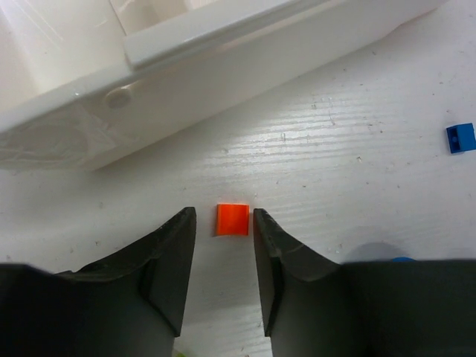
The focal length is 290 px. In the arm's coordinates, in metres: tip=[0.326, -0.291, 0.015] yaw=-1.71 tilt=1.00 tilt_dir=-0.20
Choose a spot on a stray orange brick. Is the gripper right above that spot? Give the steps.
Stray orange brick: pixel (232, 216)
Where the gripper would land: (228, 214)
Offset right in the picture ≈ 0.002 m
Offset up in the picture ≈ -0.001 m
Picture right, in the arm's axes = (cos(yaw), sin(yaw)) = (cos(-1.71), sin(-1.71)) = (-0.139, -0.990)
Picture up, in the arm's axes = (-sin(yaw), cos(yaw)) = (0.990, -0.139)
Move = offset right × picture right + offset up × picture up = 0.002 × (-0.139, -0.990) + (-0.001) × (0.990, -0.139) = (-0.001, -0.002) m
Target = tip + move = (0.326, -0.291) + (-0.001, -0.002) = (0.325, -0.293) m
Distance to move = √((-0.001)² + (-0.002)²) = 0.002 m
Lined up (within 0.02 m)? 0.002 < 0.02, so yes
